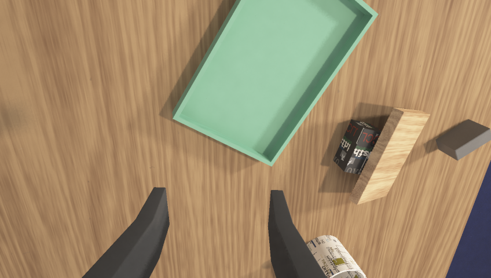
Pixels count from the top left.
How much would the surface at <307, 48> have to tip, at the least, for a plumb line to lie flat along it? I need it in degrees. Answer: 90 degrees
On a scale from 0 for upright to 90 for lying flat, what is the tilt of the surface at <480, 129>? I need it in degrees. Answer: 0 degrees
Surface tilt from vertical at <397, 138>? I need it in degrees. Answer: 64 degrees
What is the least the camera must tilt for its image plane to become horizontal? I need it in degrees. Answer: 28 degrees
